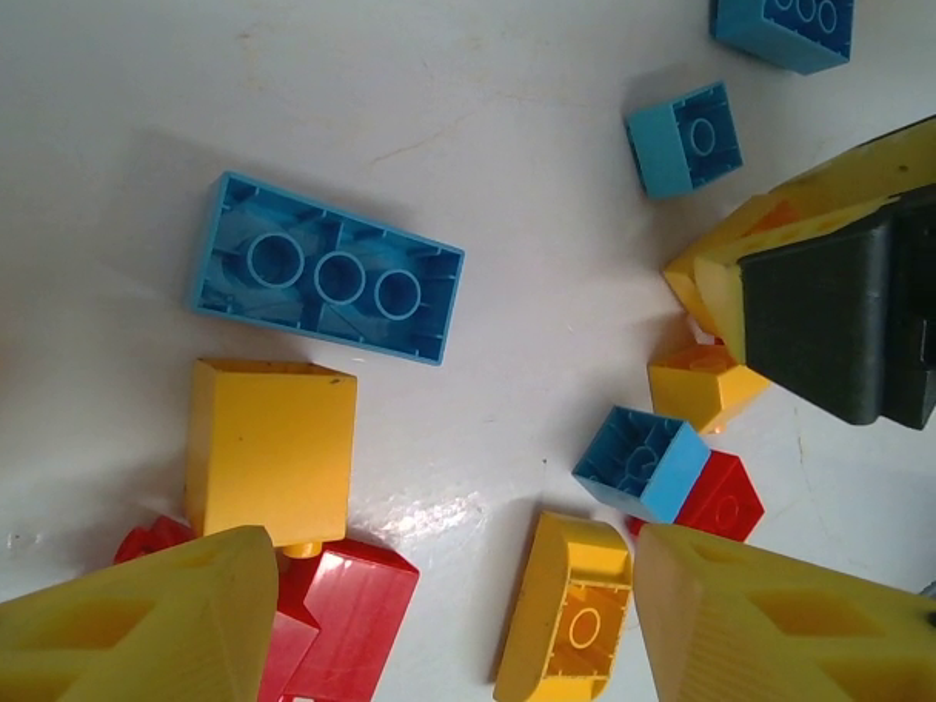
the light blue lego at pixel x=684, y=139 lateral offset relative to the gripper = 8.2cm right
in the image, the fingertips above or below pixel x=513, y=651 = Above
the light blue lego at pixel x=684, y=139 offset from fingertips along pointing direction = 15.2cm
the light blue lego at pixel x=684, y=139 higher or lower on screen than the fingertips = Higher
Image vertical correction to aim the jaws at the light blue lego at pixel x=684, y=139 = Up
